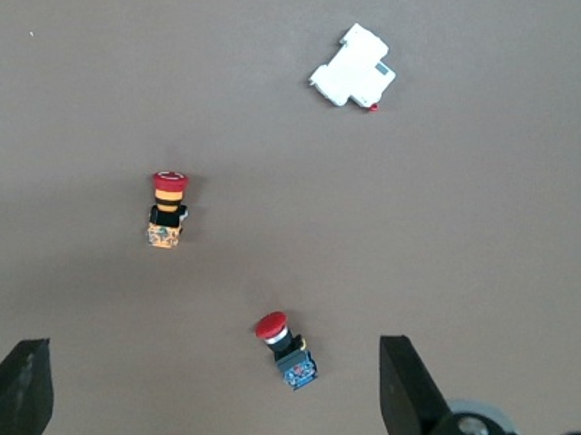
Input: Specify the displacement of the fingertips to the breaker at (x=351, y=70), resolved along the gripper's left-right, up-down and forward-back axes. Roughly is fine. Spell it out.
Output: right: twelve centimetres; up: nine centimetres; forward: forty-two centimetres
